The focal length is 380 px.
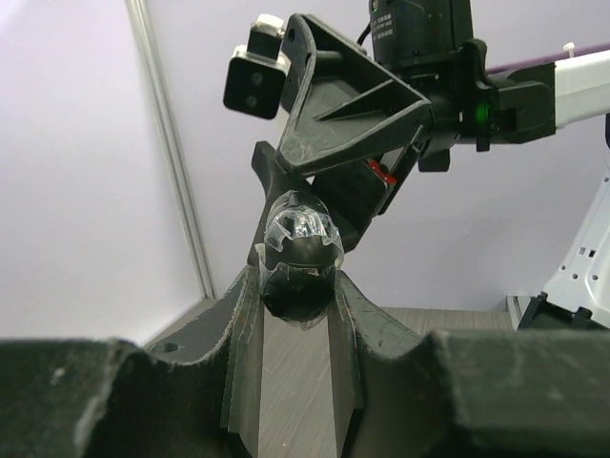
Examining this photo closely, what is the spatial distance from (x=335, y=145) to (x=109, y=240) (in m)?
0.737

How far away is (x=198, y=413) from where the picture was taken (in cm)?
5.6

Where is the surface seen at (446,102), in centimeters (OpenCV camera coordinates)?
(10.3, -9.4, 27.2)

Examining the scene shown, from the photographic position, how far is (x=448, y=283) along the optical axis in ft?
2.502

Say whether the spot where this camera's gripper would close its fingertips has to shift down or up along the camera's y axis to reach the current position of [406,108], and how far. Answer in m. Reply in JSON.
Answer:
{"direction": "up", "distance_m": 0.074}

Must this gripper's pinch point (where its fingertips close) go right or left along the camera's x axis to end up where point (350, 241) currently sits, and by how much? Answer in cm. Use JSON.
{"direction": "right", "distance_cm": 3.1}

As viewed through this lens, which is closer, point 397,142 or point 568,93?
point 397,142

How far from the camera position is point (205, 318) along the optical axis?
0.093 metres

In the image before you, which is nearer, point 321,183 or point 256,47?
point 321,183

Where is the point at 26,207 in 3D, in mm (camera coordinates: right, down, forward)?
(-468, -39, 619)

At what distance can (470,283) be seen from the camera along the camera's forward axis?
2.450 feet

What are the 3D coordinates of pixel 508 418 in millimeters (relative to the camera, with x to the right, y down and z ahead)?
(16, 15, 30)

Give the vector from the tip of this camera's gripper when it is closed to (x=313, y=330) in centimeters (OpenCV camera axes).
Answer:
(1.8, 17.8, 59.1)

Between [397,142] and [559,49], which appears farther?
[559,49]

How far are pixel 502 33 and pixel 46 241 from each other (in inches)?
33.49

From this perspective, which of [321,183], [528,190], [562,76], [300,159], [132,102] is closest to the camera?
[300,159]

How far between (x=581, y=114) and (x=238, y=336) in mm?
364

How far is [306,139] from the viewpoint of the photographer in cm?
15.1

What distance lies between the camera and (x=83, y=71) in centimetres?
71.9

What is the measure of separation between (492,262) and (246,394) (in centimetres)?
73.5

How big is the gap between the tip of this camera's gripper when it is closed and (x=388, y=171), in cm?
9.7

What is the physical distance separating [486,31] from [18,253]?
2.802ft

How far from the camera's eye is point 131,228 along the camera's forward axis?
0.812 metres

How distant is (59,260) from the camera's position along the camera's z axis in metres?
0.667

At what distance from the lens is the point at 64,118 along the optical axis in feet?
2.235

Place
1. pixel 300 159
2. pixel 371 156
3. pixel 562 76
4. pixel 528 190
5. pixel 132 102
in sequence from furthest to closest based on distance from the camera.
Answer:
pixel 132 102
pixel 528 190
pixel 562 76
pixel 371 156
pixel 300 159

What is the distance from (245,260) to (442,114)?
0.748 m
